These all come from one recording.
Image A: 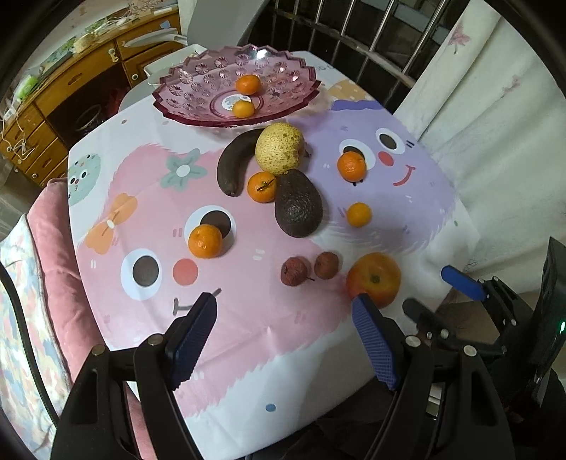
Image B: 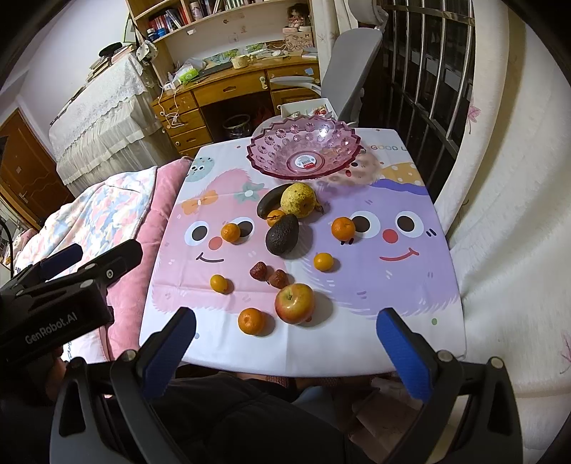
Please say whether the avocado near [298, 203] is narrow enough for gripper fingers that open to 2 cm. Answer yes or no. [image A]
no
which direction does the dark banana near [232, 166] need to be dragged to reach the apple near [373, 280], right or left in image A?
right
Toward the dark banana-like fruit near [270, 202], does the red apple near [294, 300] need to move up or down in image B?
up
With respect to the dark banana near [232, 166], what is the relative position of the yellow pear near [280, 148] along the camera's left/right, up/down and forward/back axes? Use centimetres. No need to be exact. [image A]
right: 6; up: 1; back: 3
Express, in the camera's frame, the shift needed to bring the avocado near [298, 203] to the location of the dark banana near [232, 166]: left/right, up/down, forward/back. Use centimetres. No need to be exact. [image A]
left: 8; up: 6; forward: 3
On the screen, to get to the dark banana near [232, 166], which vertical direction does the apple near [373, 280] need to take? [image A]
up
